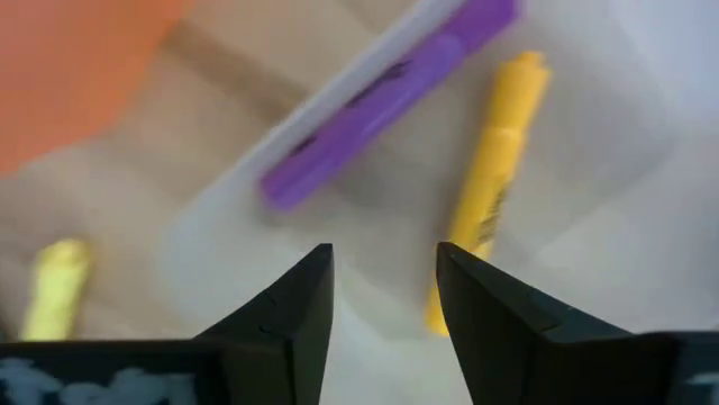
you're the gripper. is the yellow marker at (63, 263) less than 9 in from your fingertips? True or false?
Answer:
True.
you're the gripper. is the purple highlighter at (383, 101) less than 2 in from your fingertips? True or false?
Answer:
False.
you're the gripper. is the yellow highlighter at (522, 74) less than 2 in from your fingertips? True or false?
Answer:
False.
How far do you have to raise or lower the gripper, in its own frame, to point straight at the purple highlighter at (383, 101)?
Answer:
1.6 in up.
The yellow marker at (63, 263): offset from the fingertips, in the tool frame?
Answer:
5.5 in left, then 1.0 in down, then 1.7 in forward.
